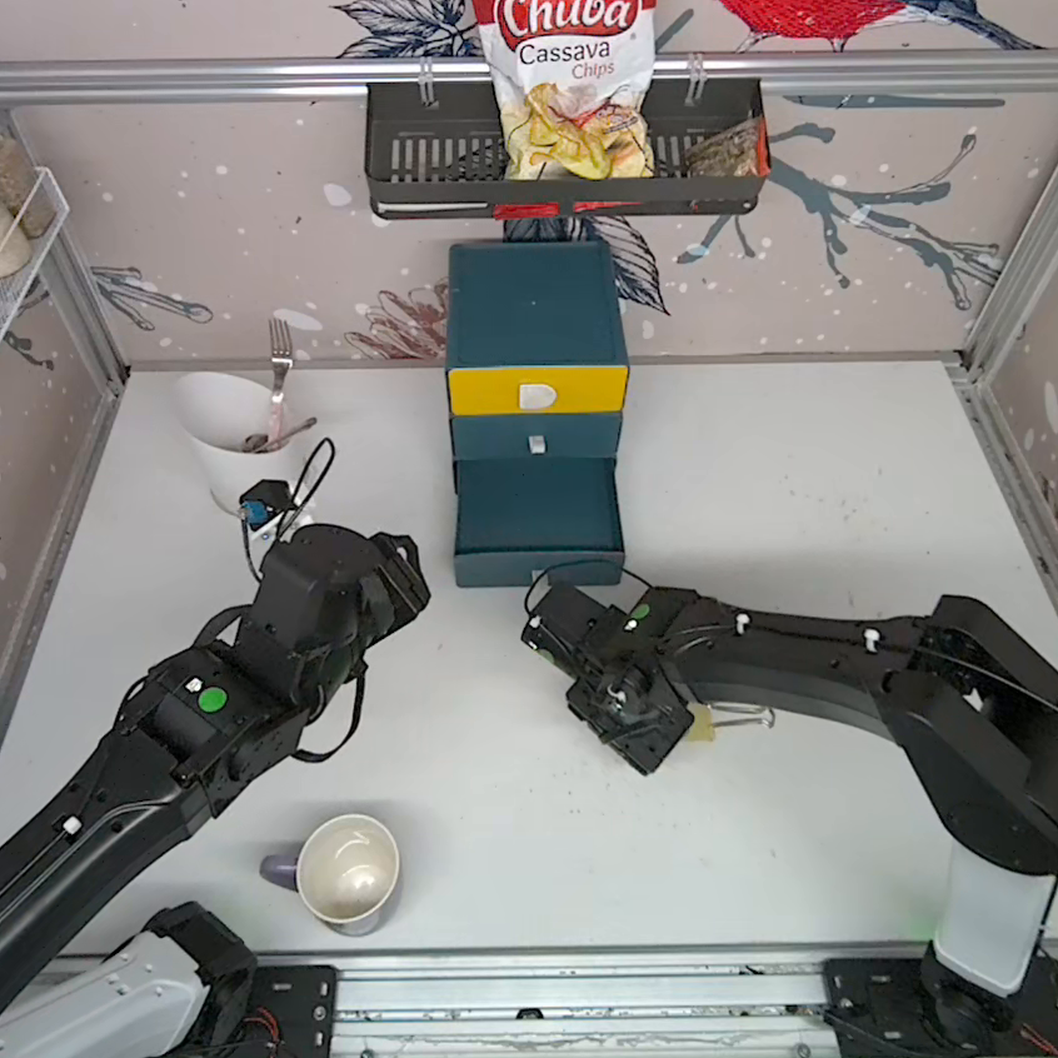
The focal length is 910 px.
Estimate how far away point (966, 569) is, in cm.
102.3
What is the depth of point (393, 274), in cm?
118.3
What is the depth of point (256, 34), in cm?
92.0
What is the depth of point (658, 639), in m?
0.646
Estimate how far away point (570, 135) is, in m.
0.873
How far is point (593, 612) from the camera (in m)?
0.740
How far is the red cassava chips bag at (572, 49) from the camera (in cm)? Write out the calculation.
Actual span: about 16.2 cm
Edge pixels: (485, 49), (659, 49)
Span in pixels = 659 - 485 = 174 px
Depth = focal length * actual span / span in pixels = 910 * 16.2 / 174 = 84.7 cm
